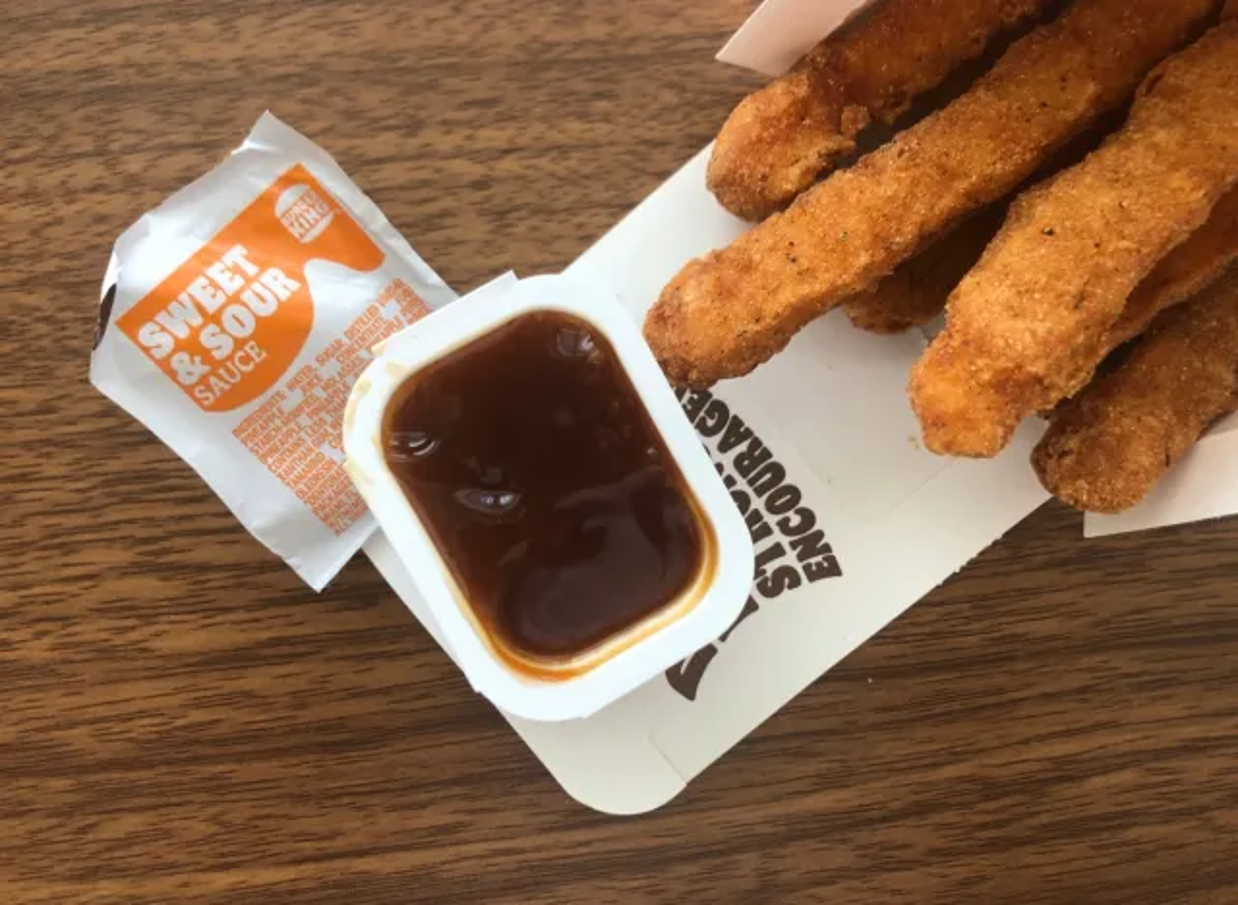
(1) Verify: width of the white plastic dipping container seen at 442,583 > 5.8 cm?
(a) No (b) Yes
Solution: (a)
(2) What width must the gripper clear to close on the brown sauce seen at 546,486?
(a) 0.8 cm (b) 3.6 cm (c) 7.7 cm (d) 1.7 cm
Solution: (b)
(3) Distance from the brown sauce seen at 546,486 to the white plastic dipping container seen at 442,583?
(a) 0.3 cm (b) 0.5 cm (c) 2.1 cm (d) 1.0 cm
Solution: (c)
